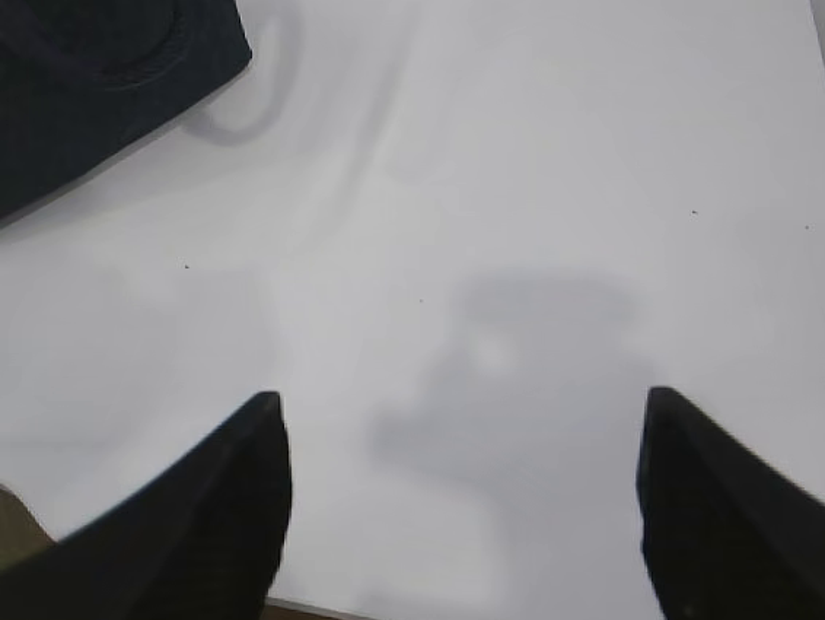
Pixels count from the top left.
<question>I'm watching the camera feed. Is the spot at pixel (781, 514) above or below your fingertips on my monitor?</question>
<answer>The spot at pixel (781, 514) appears below the fingertips in the frame.</answer>
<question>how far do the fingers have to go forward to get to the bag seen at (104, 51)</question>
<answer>Approx. 0.267 meters.</answer>
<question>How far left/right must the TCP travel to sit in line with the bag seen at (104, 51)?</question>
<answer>Estimate: 0.167 meters to the left.</answer>
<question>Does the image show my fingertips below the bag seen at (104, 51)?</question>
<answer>Yes.</answer>
